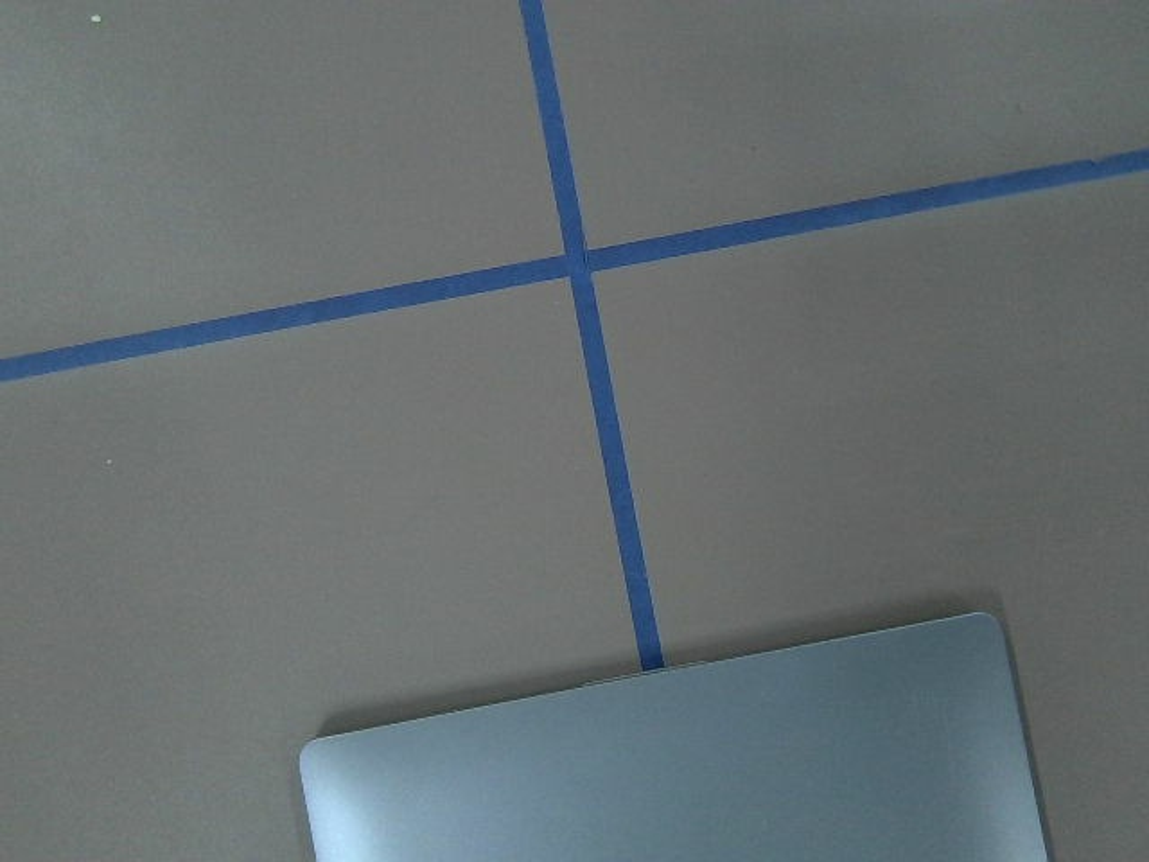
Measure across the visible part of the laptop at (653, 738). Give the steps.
True size ~ 29.9 cm
Endpoints: (329, 738), (1022, 738)
Size in pixels = 1022 - 329 = 693 px
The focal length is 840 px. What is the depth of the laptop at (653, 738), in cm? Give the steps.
Distance = focal length * true size / size in pixels = 840 * 29.9 / 693 = 36.2 cm
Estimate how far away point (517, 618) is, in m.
0.368
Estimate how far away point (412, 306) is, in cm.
37.3
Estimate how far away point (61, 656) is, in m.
0.370
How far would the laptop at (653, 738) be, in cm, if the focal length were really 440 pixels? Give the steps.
Distance = focal length * true size / size in pixels = 440 * 29.9 / 693 = 19.0 cm
